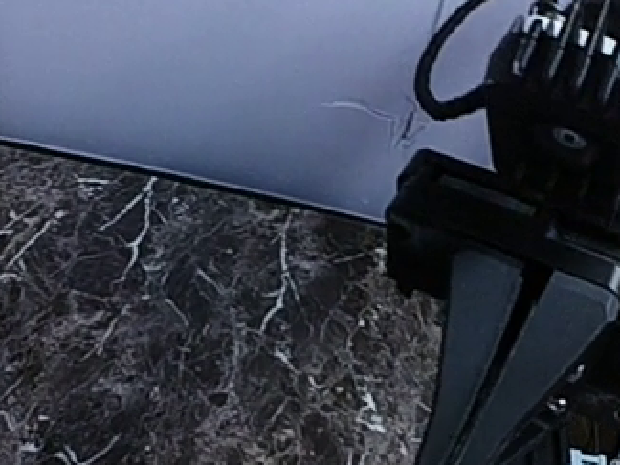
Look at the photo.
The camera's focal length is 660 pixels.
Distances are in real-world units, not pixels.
(1) dist the spot at (175, 142) to the spot at (523, 171)?
Solution: Approximately 71.2 cm
(2) dist the spot at (377, 307) to the spot at (282, 50)?
Solution: Approximately 31.3 cm
(3) dist the spot at (196, 280) to the spot at (312, 111)?
Solution: Approximately 25.6 cm
(4) Please tell me the depth of the spot at (196, 280) as seen from the camera.
Solution: Approximately 66.4 cm
(5) Tell me how far into the scene the spot at (282, 50) sits, measured from the camera.
Solution: Approximately 74.2 cm
(6) distance from camera to the spot at (377, 307)?
Solution: Approximately 67.2 cm
(7) I'd like the distance from the camera to the spot at (66, 242).
Solution: Approximately 67.7 cm
(8) Please tell me the depth of the spot at (523, 171) as seen from the camera.
Solution: Approximately 18.2 cm
